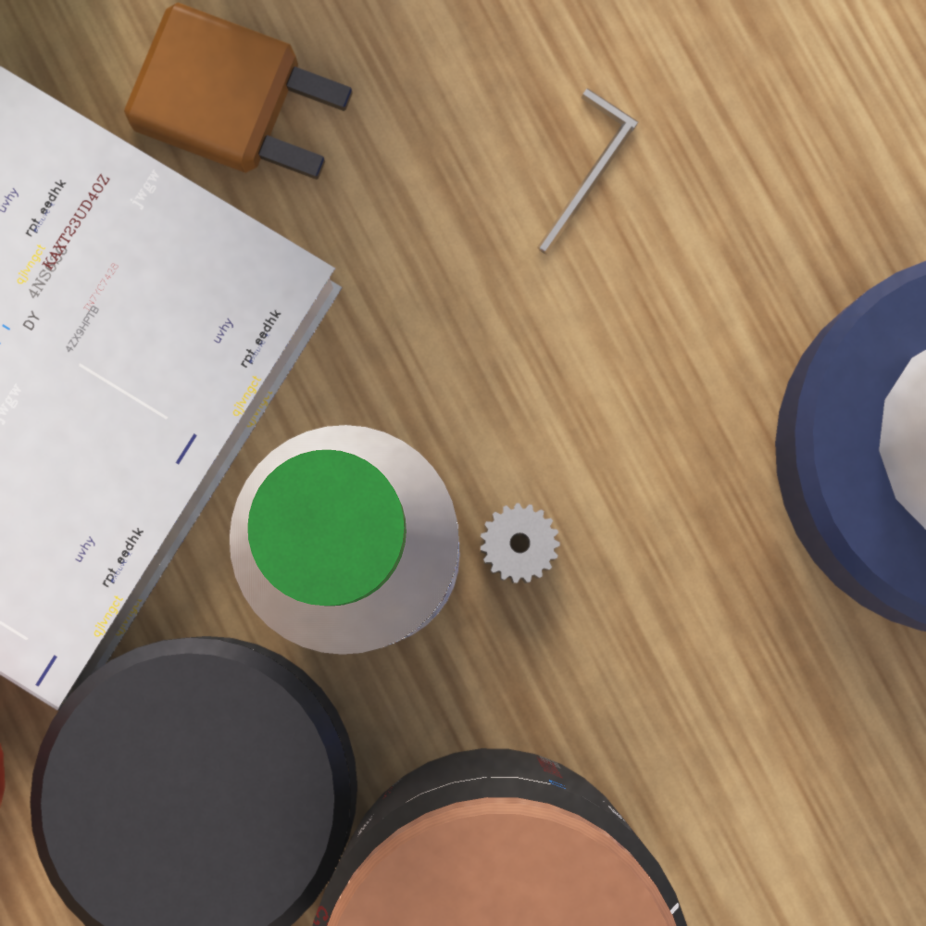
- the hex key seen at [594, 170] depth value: 46.0 cm.
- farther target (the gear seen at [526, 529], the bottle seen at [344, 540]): The gear.
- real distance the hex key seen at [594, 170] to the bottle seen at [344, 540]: 19.9 cm.
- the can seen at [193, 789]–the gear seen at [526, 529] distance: 11.4 cm.
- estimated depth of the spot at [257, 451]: 45.5 cm.
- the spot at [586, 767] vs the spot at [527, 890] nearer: The spot at [527, 890].
